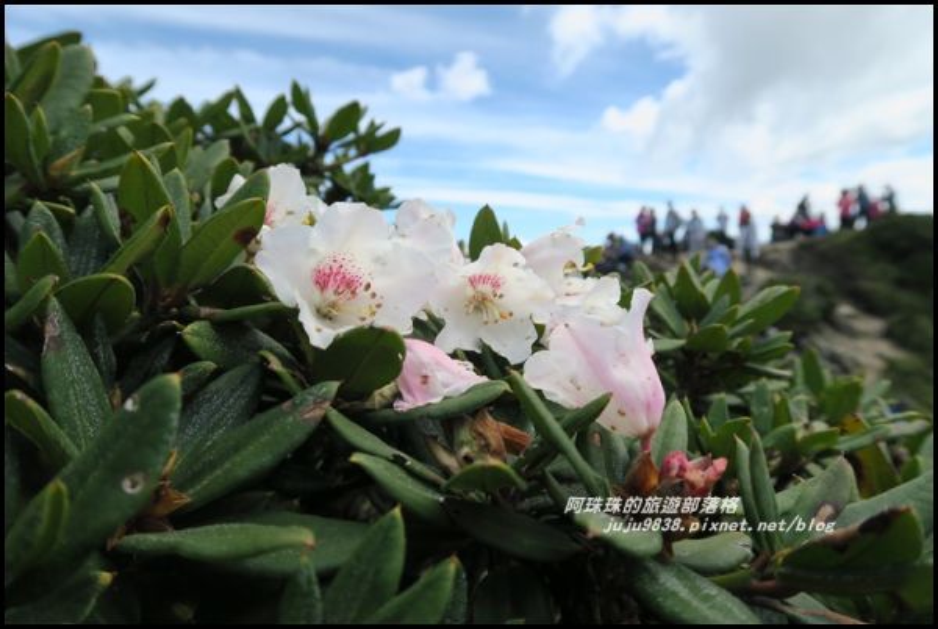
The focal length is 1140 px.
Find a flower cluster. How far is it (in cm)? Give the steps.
Location: (466, 301)
Opposite edges: (216, 201), (657, 373)
Size in the image = √((657 − 216)² + (373 − 201)²) = 473 px
True size ≈ 15.7 cm
Depth = focal length × true size / size in the image = 1140 × 15.7 / 473 = 37.8 cm
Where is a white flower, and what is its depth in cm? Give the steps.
Location: (346, 273)
Opposite edges: (257, 255), (432, 290)
Size in the image = √((432 − 257)² + (290 − 255)²) = 178 px
True size ≈ 5.9 cm
Depth = focal length × true size / size in the image = 1140 × 5.9 / 178 = 37.8 cm
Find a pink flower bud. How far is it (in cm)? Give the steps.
Location: (432, 376)
Opposite edges: (397, 379), (483, 377)
Size in the image = √((483 − 397)² + (379 − 377)²) = 86 px
True size ≈ 2.7 cm
Depth = focal length × true size / size in the image = 1140 × 2.7 / 86 = 35.8 cm
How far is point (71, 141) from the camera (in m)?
0.47
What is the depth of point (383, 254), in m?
0.38
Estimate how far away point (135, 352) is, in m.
0.38
